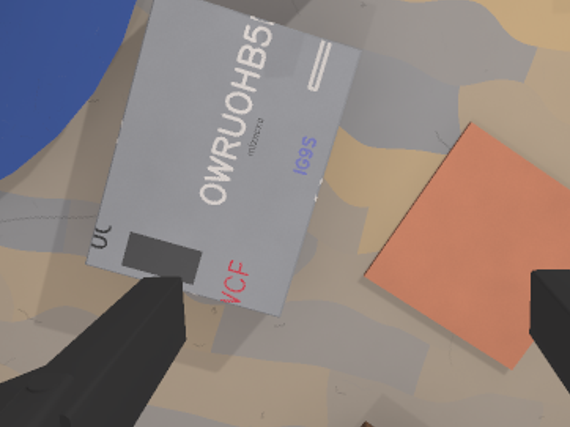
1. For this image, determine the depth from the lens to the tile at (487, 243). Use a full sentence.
Looking through the camera, the tile at (487, 243) is about 0.240 meters away.
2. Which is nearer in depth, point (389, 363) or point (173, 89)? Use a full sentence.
Out of point (389, 363) and point (173, 89), closest to the camera is point (173, 89).
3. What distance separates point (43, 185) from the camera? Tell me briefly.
Looking through the camera, point (43, 185) is about 0.250 meters away.
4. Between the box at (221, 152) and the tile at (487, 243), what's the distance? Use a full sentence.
The direct distance between the box at (221, 152) and the tile at (487, 243) works out to 0.123 meters.
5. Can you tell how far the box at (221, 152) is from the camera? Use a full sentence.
The z-distance from the camera to the box at (221, 152) is 0.215 meters.
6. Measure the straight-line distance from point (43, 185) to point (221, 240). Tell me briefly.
distance from point (43, 185) to point (221, 240) is roughly 0.086 meters
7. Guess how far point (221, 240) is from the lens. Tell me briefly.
In camera coordinates, point (221, 240) has a depth of 0.224 meters.
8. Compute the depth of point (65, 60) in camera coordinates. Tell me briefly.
Point (65, 60) appears at a camera distance of 0.223 meters.
